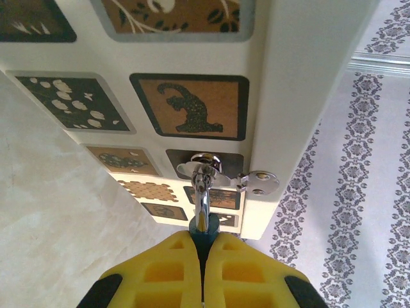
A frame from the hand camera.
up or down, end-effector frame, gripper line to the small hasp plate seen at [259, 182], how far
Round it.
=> Up: 2cm
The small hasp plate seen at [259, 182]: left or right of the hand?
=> Right
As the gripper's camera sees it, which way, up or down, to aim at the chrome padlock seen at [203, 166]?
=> Up
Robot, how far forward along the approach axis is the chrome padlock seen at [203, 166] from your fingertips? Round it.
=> 1cm
